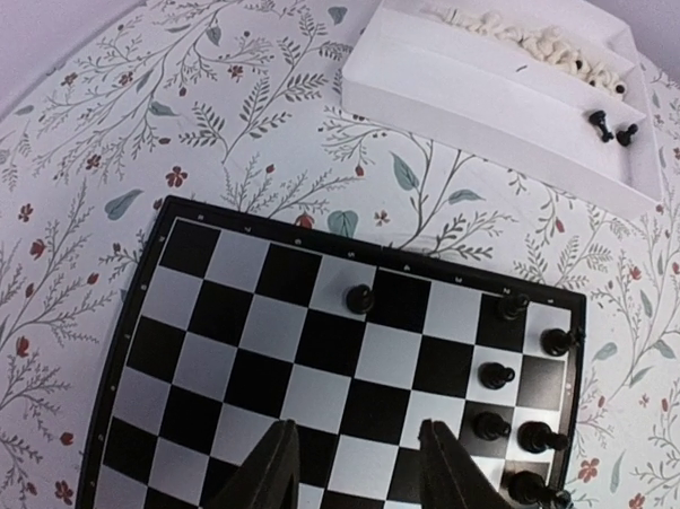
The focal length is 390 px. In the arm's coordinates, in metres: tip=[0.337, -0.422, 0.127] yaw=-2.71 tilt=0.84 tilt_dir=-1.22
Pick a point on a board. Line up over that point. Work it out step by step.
Board: pixel (237, 339)
Spot straight below the gripper: (342, 415)
Error right in the image ≈ -0.058 m
Error up in the image ≈ 0.039 m
Image right, in the arm's axes = (cos(yaw), sin(yaw)) = (cos(-2.71), sin(-2.71)) = (-0.908, -0.418)
Image up, in the arm's axes = (-sin(yaw), cos(yaw)) = (0.418, -0.908)
Move = error right · image right + error up · image up = -0.058 · (-0.908, -0.418) + 0.039 · (0.418, -0.908) = (0.069, -0.011) m
New position = tip + move = (0.337, -0.422) + (0.069, -0.011) = (0.406, -0.433) m
Distance to move = √(0.069² + (-0.011)²) = 0.070 m
Lined up before moving (within 0.02 m)? 0.070 ≥ 0.02, so no
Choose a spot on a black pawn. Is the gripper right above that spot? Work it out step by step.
Black pawn: pixel (495, 375)
Spot straight below the gripper: (342, 415)
Error right in the image ≈ 0.084 m
Error up in the image ≈ 0.019 m
Image right, in the arm's axes = (cos(yaw), sin(yaw)) = (cos(-2.71), sin(-2.71)) = (-0.908, -0.418)
Image up, in the arm's axes = (-sin(yaw), cos(yaw)) = (0.418, -0.908)
Move = error right · image right + error up · image up = 0.084 · (-0.908, -0.418) + 0.019 · (0.418, -0.908) = (-0.068, -0.052) m
New position = tip + move = (0.337, -0.422) + (-0.068, -0.052) = (0.269, -0.474) m
Distance to move = √((-0.068)² + (-0.052)²) = 0.086 m
Lined up (within 0.02 m)? 0.086 ≥ 0.02, so no
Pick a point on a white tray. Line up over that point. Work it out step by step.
White tray: pixel (423, 76)
Spot straight below the gripper: (342, 415)
Error right in the image ≈ 0.062 m
Error up in the image ≈ 0.251 m
Image right, in the arm's axes = (cos(yaw), sin(yaw)) = (cos(-2.71), sin(-2.71)) = (-0.908, -0.418)
Image up, in the arm's axes = (-sin(yaw), cos(yaw)) = (0.418, -0.908)
Move = error right · image right + error up · image up = 0.062 · (-0.908, -0.418) + 0.251 · (0.418, -0.908) = (0.049, -0.254) m
New position = tip + move = (0.337, -0.422) + (0.049, -0.254) = (0.386, -0.676) m
Distance to move = √(0.049² + (-0.254)²) = 0.259 m
Lined up before moving (within 0.02 m)? 0.259 ≥ 0.02, so no
